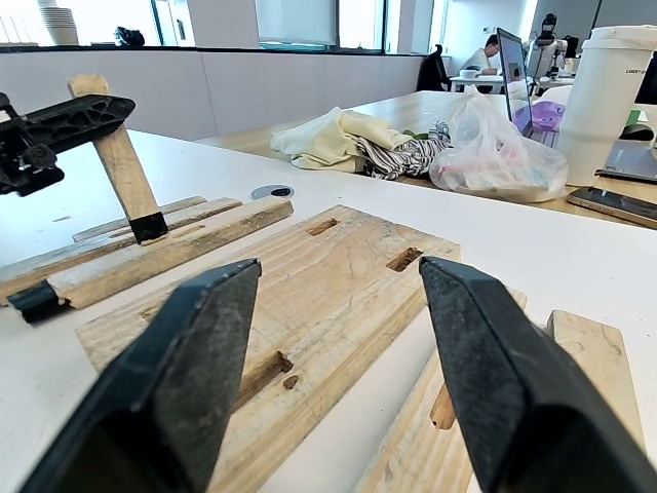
Query: Compute the depth of the surface at (254, 424) in camera coordinates.
A. 13 cm
B. 7 cm
Result: A
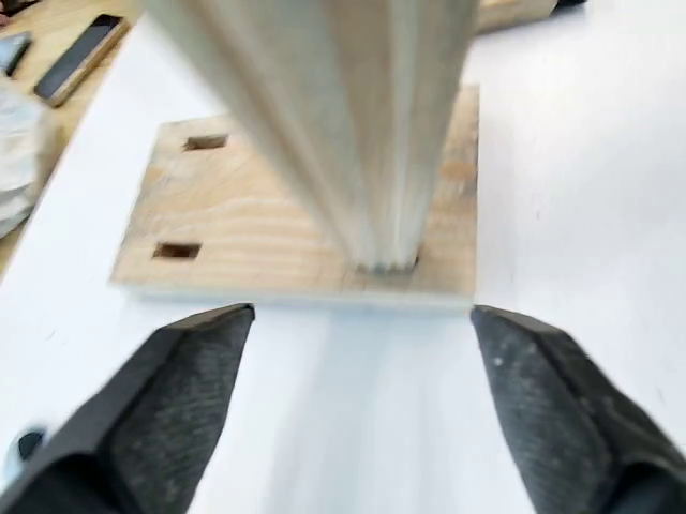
Query: Compute the depth of the surface at (78, 95) in camera coordinates.
A. 33 cm
B. 19 cm
Result: A
